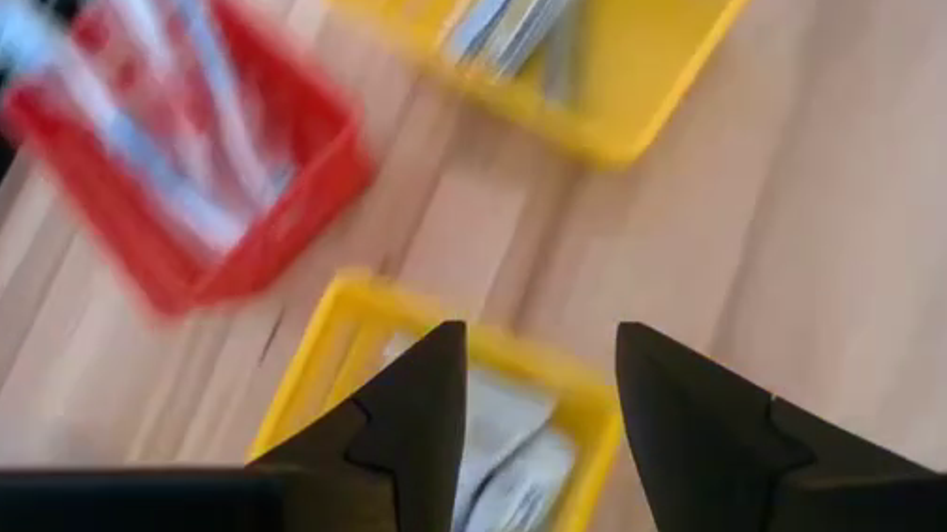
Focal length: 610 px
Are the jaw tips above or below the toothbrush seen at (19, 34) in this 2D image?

Below

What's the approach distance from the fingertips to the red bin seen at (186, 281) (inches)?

5.1 in

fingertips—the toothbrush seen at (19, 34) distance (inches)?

11.3 in

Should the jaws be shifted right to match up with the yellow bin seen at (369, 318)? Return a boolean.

False

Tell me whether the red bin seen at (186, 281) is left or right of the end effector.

Left

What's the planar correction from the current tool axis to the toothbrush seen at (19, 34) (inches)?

8.5 in left / 2.1 in up

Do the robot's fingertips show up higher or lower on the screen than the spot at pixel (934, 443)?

Higher

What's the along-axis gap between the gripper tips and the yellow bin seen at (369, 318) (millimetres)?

103 mm

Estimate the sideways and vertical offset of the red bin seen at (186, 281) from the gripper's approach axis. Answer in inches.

5.3 in left / 1.6 in down

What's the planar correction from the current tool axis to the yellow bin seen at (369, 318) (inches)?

2.1 in left / 1.7 in down

